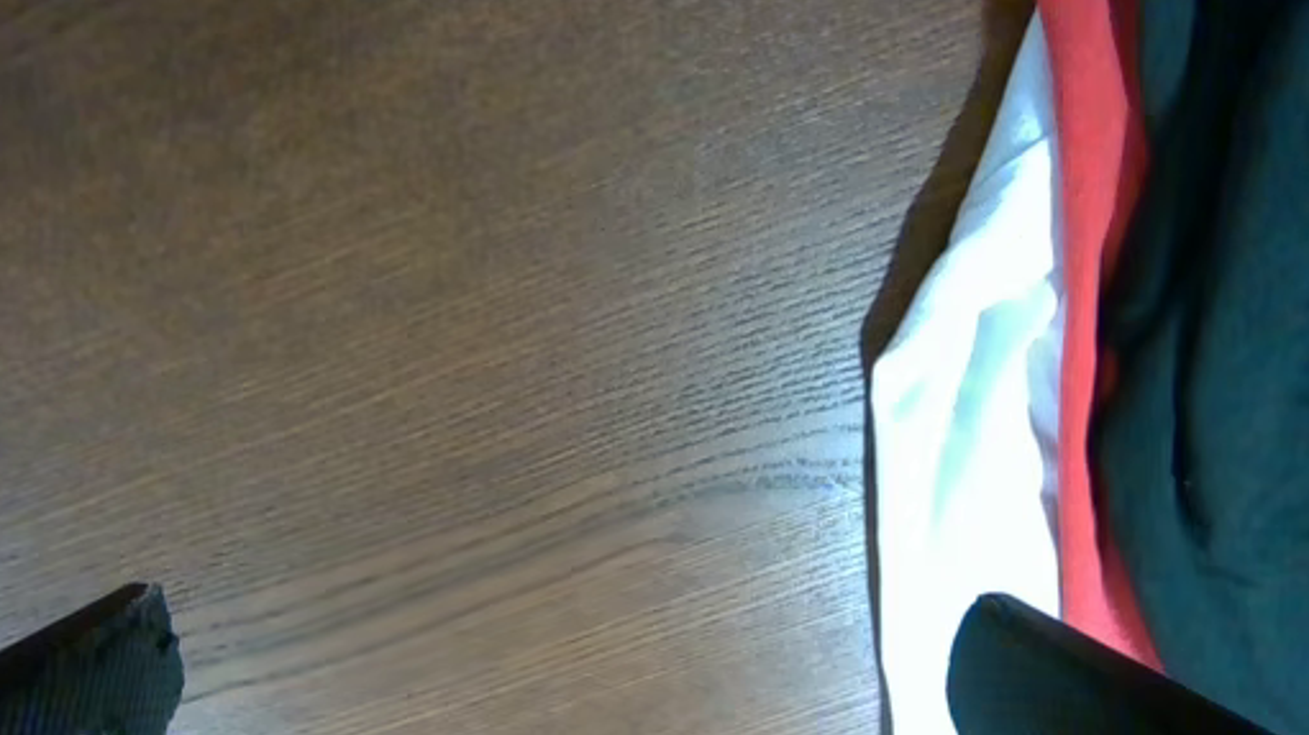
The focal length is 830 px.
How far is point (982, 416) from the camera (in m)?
0.215
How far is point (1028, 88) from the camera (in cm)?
18.7
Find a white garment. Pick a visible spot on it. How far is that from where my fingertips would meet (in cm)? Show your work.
Where the fingertips would meet: pixel (562, 632), depth ≈ 9.5 cm
White garment: pixel (967, 370), depth ≈ 21.2 cm
Forward = object depth − fingertip depth = 21.2 − 9.5 = 11.7 cm
Right of the fingertips ≈ 10.4 cm
Down from the fingertips ≈ -2.4 cm
Straight-line distance = √(forward² + right² + down²) = √(11.7² + 10.4² + (-2.4)²) = 15.8 cm
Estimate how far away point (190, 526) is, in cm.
22.2
